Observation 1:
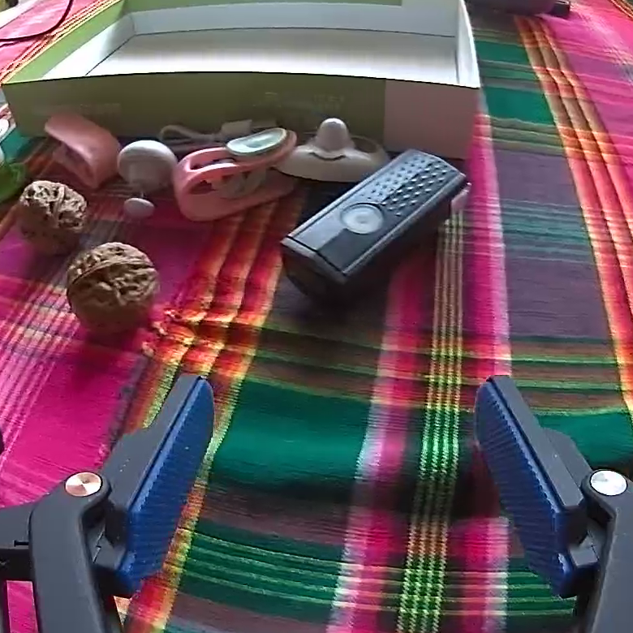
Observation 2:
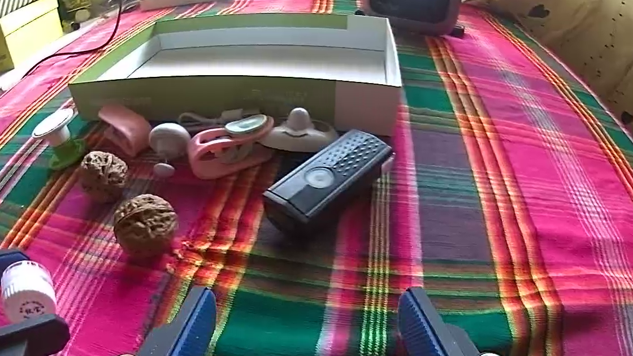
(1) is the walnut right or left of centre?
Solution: left
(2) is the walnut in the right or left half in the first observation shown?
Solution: left
